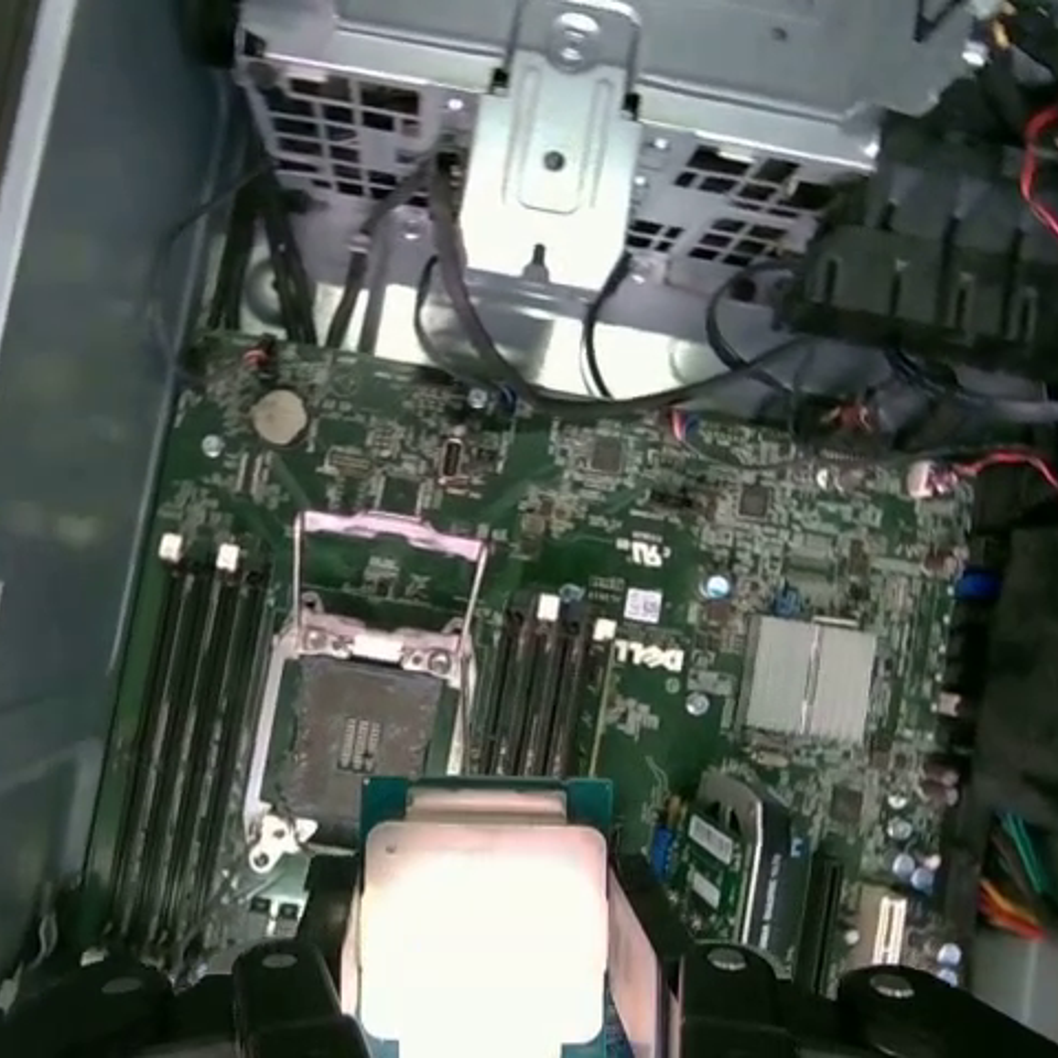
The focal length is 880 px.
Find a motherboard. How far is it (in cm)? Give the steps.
Position in the image: (411, 574)
Edge pixels: (127, 642), (931, 763)
Apparent size = √((931 - 127)² + (763 - 642)²) = 813 px
Physical size ≈ 30.2 cm
Distance = focal length × physical size / apparent size = 880 × 30.2 / 813 = 32.7 cm
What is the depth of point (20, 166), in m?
0.179
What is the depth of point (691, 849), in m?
0.290
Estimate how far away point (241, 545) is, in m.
0.324
